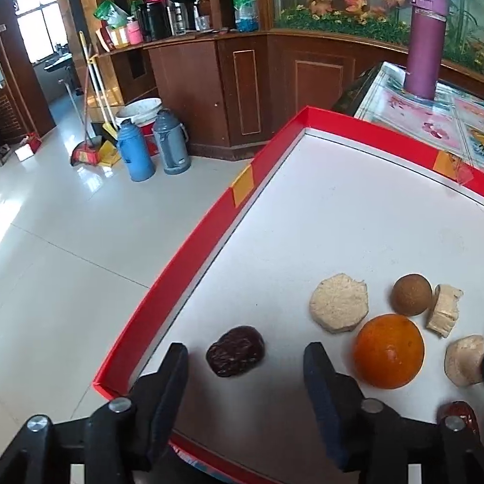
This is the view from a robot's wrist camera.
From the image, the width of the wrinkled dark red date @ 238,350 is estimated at 1.0 inches.
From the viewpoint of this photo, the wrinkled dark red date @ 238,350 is 4.7 inches away.
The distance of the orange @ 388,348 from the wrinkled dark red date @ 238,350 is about 2.4 inches.
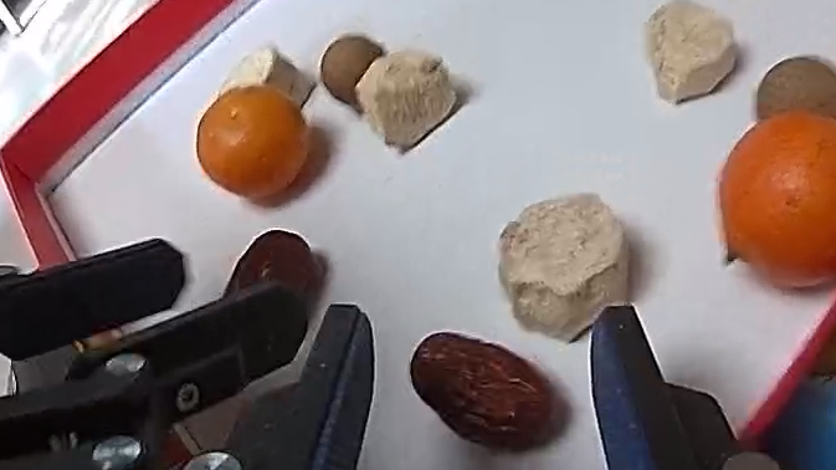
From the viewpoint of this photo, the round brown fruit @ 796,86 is 6.3 inches away.
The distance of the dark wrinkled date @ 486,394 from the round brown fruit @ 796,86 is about 3.7 inches.
